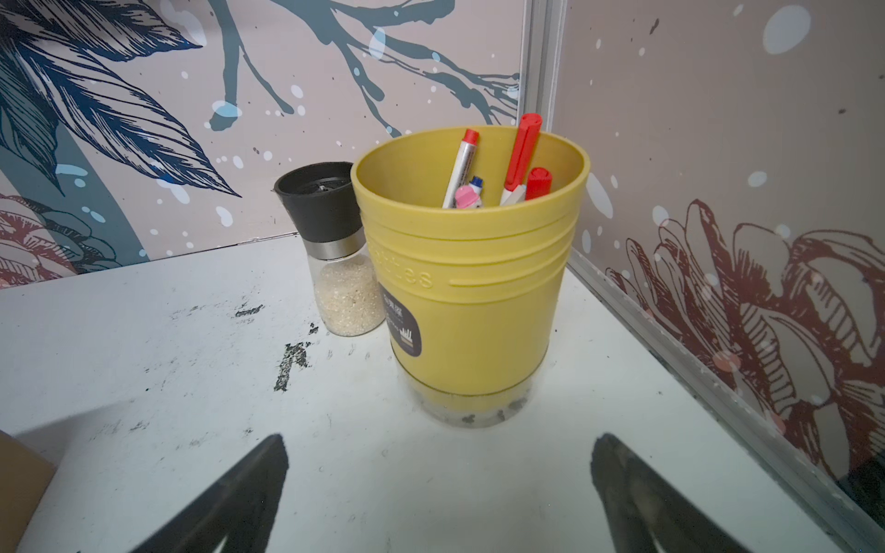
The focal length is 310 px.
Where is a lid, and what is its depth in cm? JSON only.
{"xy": [324, 197], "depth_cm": 20.3}
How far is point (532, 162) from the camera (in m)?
0.18
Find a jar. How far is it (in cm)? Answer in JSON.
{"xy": [333, 246], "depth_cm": 23.1}
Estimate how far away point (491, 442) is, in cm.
20.3
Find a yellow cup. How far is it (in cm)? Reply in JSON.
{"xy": [468, 267], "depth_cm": 12.5}
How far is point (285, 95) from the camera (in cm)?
39.1
